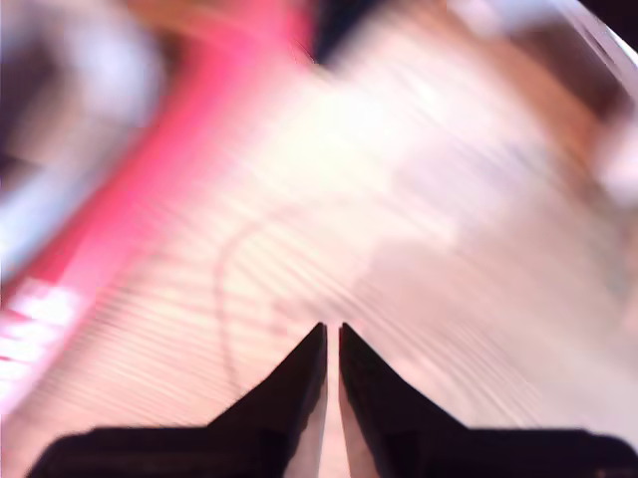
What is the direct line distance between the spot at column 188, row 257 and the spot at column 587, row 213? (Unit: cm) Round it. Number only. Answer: 23
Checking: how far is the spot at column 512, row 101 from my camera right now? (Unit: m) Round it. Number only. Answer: 0.27
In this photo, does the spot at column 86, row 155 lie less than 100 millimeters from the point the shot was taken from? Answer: no
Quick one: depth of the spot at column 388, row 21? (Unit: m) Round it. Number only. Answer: 0.26
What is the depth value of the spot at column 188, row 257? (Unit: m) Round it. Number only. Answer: 0.24
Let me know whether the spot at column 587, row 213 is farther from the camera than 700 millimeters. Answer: no
